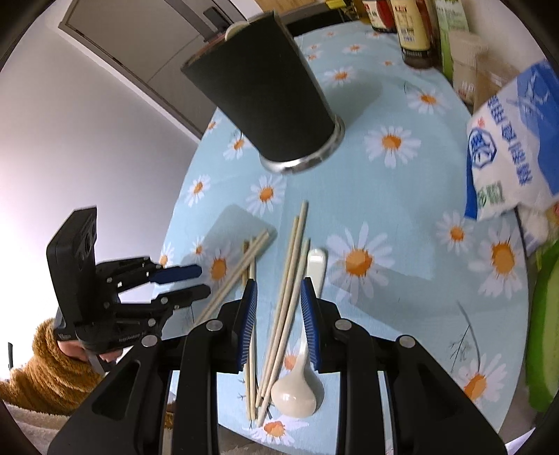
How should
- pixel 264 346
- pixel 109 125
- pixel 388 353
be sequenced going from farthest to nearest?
pixel 109 125, pixel 264 346, pixel 388 353

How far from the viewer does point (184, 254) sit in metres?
0.289

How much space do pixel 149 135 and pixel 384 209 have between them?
164.8 centimetres

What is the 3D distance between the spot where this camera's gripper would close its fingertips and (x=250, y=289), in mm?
25

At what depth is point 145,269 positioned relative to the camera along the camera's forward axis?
0.671ft

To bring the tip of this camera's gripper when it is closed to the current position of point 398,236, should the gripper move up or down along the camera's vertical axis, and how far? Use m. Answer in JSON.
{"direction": "up", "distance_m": 0.033}

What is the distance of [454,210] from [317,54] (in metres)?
0.439

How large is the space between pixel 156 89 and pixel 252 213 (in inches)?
62.19

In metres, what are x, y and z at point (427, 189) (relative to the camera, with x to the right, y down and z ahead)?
(0.135, -0.038, 0.155)

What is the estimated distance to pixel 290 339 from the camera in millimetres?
170

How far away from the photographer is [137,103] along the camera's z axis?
1.123 metres

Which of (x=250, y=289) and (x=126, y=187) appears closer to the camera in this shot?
(x=250, y=289)

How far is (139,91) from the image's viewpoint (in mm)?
1081

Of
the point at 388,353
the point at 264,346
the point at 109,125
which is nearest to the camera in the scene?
the point at 388,353

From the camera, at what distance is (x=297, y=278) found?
0.188 metres

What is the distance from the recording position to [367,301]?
0.152 meters

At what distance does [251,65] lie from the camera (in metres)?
0.131

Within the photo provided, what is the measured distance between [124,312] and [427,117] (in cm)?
37.1

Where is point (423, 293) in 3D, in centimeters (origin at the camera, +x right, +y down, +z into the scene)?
(11.2, 4.6, 13.1)

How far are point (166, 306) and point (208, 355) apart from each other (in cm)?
13.3

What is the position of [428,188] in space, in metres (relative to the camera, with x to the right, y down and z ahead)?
(0.136, -0.039, 0.155)

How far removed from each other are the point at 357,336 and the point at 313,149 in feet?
0.654

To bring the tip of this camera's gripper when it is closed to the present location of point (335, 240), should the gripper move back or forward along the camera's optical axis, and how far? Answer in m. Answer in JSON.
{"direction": "forward", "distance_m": 0.057}

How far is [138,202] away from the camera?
1216 mm

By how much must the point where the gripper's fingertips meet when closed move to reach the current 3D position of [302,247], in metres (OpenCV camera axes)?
(0.022, -0.022, 0.071)

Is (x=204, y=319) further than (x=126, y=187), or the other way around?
(x=126, y=187)

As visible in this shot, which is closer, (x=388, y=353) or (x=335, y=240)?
(x=388, y=353)
